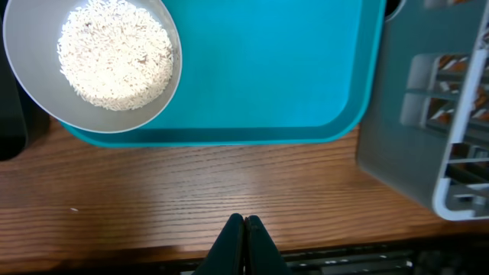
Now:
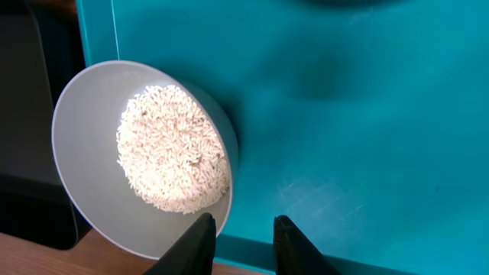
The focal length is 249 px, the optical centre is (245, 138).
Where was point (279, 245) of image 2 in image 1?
on the gripper
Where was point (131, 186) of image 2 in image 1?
[78, 93]
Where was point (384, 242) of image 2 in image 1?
[274, 109]
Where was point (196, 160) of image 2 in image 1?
[143, 58]
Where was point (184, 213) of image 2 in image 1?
[133, 109]
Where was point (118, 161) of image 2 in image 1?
[61, 71]
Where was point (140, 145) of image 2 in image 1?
[88, 50]
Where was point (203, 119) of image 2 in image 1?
[145, 26]
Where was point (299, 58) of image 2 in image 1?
out of view
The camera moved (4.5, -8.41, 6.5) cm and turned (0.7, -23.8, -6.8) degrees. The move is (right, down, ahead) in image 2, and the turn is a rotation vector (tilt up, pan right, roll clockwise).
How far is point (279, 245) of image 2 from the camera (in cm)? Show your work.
In image 1: it moves with the camera, so can't triangulate
Estimated depth ≈ 8.4 cm
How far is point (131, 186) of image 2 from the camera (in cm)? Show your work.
In image 1: (78, 93)
Lens distortion: small
Corrected for the turn = (78, 93) rotated by (-0.7, 23.8, 6.8) degrees = (206, 92)
Disparity in y = 92 - 186 = -94 px
Pixels from centre = 92 - 138 = -46 px
Depth = (focal length · move down - pixels from centre · move ahead) / disparity = (249 · (-8.41) - (-46) · 6.5) / (-94) = (-2094.09 - (-299)) / (-94) = -1795.09 / (-94) = 19.1 cm
